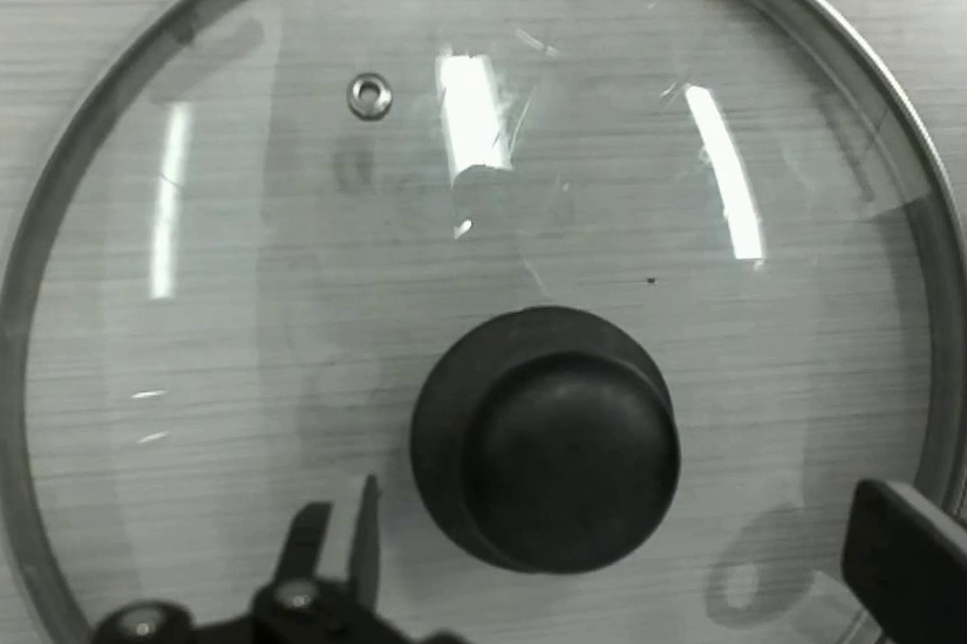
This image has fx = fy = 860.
How much is the width of the black knob, in inches?
2.3 inches.

